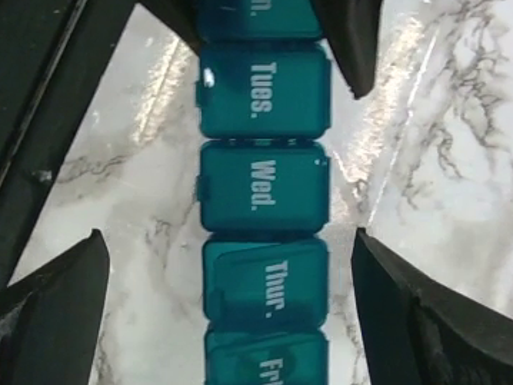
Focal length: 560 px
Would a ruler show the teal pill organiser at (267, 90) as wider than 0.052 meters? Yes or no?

no

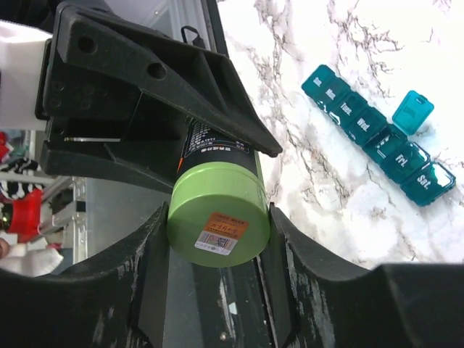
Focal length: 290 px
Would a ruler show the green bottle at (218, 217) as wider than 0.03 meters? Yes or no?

yes

